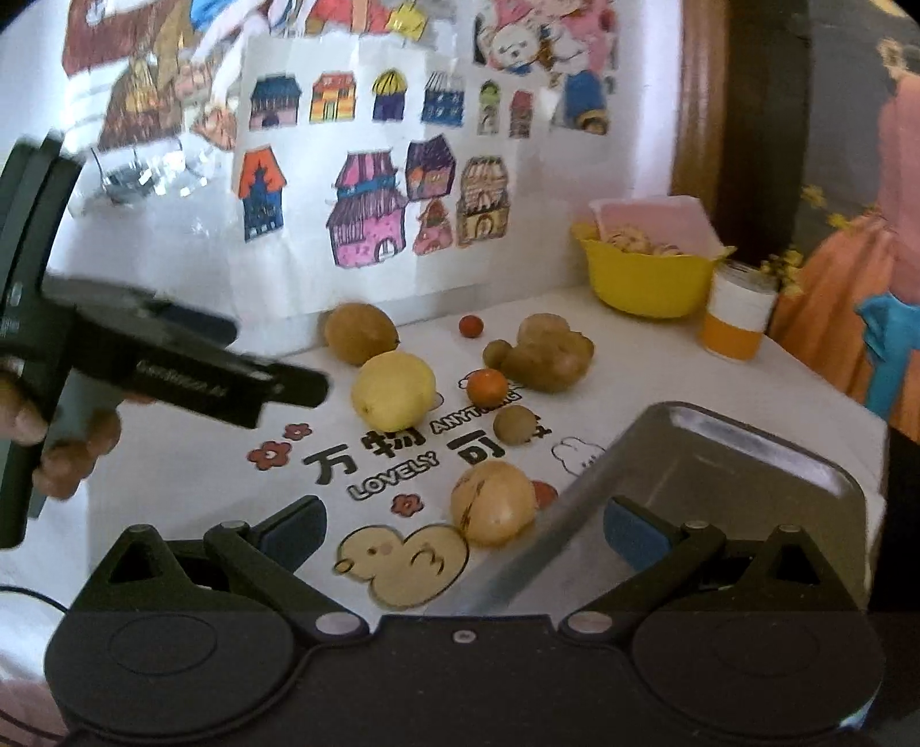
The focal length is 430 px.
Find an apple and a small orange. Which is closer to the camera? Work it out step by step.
Apple: pixel (494, 503), depth ≈ 21.3 cm
Small orange: pixel (487, 387), depth ≈ 32.7 cm
Comparison: 21.3 < 32.7
Closer: apple
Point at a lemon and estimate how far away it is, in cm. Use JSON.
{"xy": [394, 391], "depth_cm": 28.0}
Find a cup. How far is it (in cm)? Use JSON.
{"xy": [735, 316], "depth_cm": 40.8}
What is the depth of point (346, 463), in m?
0.28
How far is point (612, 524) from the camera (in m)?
0.12
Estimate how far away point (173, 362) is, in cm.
12.3
